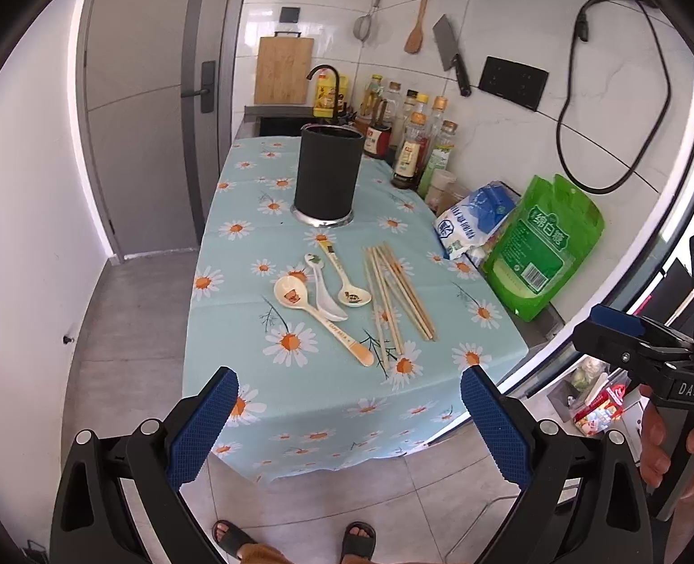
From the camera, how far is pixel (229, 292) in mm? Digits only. 346
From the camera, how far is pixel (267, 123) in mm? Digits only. 1135
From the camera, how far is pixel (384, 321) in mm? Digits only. 354
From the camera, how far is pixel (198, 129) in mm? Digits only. 1120
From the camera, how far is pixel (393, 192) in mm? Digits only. 642
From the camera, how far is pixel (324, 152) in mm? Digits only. 395
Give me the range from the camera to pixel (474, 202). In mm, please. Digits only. 472
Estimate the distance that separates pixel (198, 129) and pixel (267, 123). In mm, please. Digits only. 383
